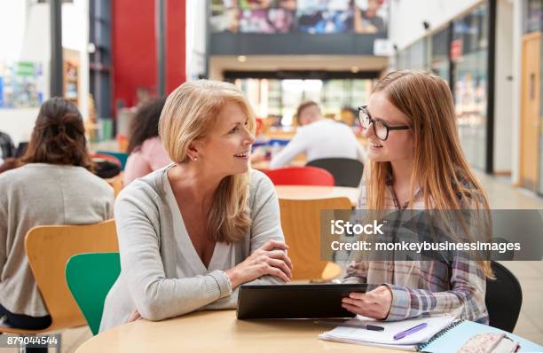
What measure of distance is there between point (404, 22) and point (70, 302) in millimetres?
20410

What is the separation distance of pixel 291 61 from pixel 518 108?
51.6ft

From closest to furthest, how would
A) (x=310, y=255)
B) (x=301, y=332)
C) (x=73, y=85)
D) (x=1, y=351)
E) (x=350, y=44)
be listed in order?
(x=301, y=332) → (x=1, y=351) → (x=310, y=255) → (x=73, y=85) → (x=350, y=44)

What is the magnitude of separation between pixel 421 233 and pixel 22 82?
6401 mm

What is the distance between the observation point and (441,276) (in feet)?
6.00

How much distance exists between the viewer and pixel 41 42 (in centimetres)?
682

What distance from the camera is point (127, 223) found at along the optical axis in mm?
1990

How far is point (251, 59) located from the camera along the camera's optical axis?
84.3ft

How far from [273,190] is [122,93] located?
20182 millimetres

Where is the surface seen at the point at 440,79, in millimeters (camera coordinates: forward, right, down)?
(1891, 425, -244)

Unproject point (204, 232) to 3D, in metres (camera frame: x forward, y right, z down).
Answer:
(2.15, -0.19, 0.16)

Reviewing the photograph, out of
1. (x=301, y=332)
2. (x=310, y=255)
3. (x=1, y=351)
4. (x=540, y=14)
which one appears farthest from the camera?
(x=540, y=14)

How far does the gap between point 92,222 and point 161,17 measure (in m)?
8.03

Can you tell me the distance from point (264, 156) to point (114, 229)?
5141 millimetres

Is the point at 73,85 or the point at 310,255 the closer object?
the point at 310,255

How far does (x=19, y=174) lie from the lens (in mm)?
2955

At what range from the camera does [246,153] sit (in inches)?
82.8

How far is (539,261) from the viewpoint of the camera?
1.70 m

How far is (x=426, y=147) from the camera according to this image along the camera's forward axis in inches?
72.4

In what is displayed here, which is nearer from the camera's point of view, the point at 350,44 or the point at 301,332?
the point at 301,332

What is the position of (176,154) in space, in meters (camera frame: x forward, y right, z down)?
(2.10, -0.27, -0.06)

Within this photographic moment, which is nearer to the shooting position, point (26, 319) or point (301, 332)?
point (301, 332)

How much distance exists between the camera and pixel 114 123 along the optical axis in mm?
21844
